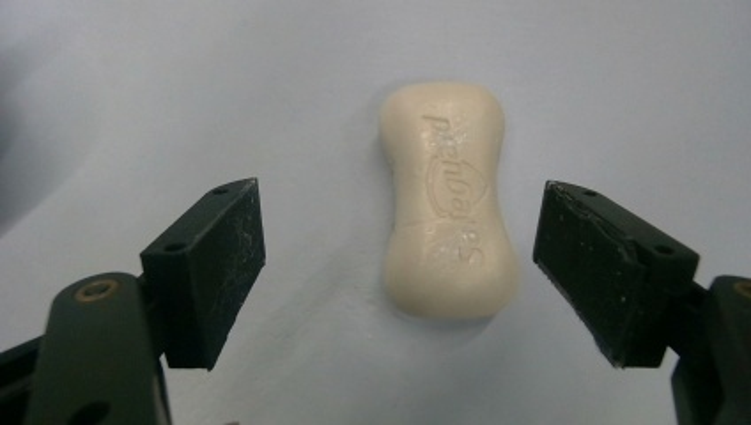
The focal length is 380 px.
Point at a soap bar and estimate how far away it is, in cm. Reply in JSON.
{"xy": [452, 270], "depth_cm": 13.4}
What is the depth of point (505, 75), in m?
0.18
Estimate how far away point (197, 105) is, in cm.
17.7
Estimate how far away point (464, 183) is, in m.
0.14
